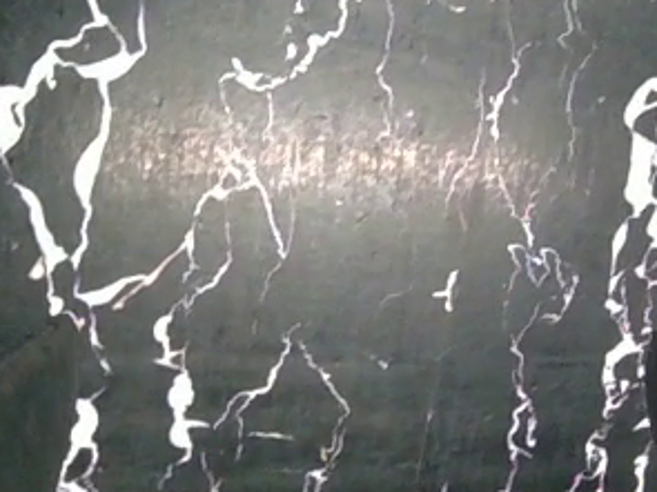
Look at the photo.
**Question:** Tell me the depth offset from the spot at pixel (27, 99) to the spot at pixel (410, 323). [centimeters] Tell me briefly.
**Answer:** Roughly 5.9 cm farther from the camera.

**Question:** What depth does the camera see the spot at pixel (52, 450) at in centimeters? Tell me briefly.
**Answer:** Estimated at 14.5 cm.

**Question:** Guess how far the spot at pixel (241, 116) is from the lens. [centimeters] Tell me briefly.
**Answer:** Somewhere near 30.8 cm.

